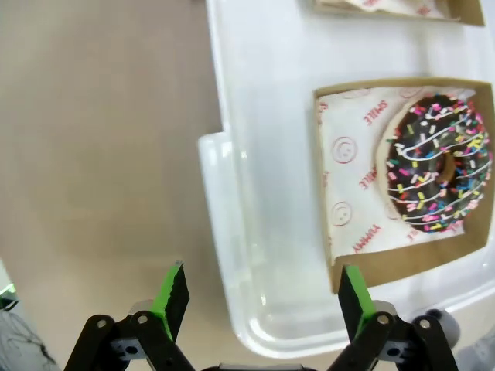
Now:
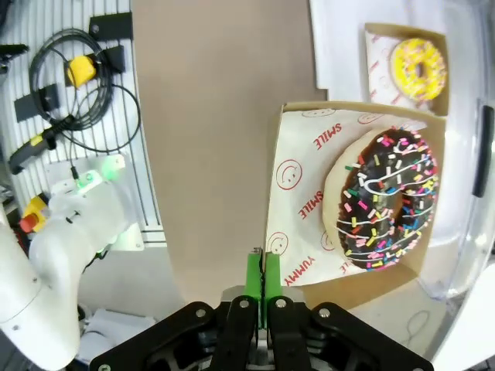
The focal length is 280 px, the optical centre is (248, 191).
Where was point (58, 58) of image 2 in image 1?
out of view
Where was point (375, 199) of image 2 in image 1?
moved
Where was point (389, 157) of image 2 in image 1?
moved
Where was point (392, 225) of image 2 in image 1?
moved
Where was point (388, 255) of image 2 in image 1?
moved
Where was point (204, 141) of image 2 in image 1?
[21, 135]
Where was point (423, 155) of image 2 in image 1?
moved
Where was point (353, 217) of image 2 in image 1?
moved
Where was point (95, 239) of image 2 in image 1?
out of view
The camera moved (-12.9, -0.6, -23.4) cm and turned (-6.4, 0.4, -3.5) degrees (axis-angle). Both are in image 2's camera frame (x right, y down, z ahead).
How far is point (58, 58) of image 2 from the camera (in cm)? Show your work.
In image 1: out of view, so can't triangulate
Depth by eye ≈ 47.4 cm
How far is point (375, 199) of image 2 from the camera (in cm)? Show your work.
In image 1: it moved, so can't triangulate
Depth by eye ≈ 13.9 cm
